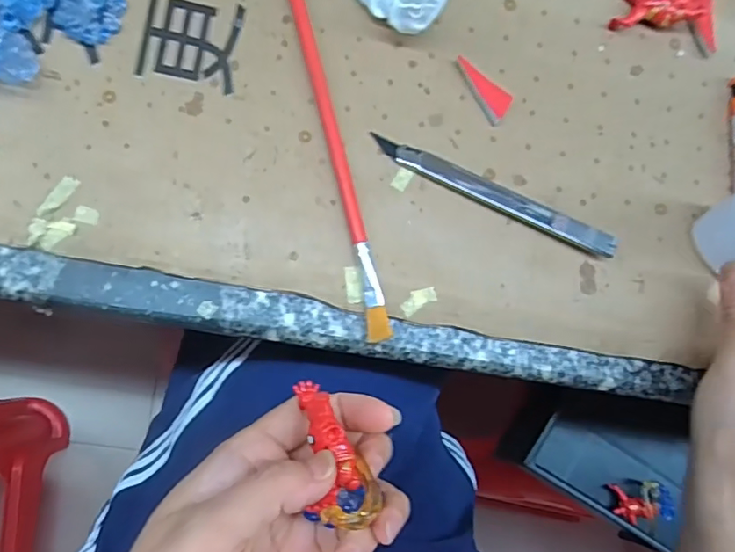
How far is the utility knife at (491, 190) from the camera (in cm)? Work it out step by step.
Opposite edges: (374, 140), (615, 252)
True size across the view ≈ 13.9 cm
Size in the image = √((615 - 374)² + (252 - 140)²) = 266 px
Focal length ≈ 560 px
Depth = focal length × true size / size in the image = 560 × 13.9 / 266 = 29.3 cm
